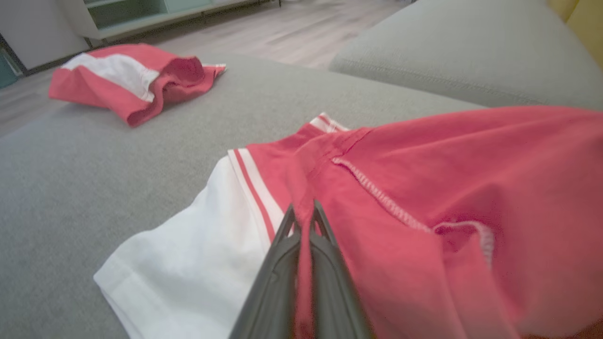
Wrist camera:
[INFO] point (x=78, y=273) camera depth: 0.14 meters.
[INFO] viewer distance to point (x=363, y=51): 0.49 meters.
[INFO] point (x=369, y=166) vs point (x=80, y=103) nearer: Point (x=369, y=166).
[INFO] viewer distance to point (x=481, y=66): 0.41 meters.
[INFO] camera range to point (x=116, y=122): 0.26 meters.
